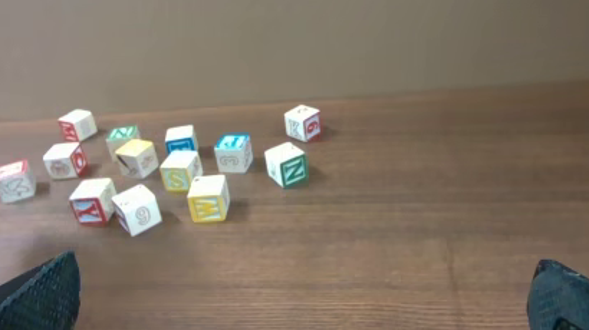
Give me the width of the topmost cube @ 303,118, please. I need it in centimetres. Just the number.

4

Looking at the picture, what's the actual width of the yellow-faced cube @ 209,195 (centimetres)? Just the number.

4

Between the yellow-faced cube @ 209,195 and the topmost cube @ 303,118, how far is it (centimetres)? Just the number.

16

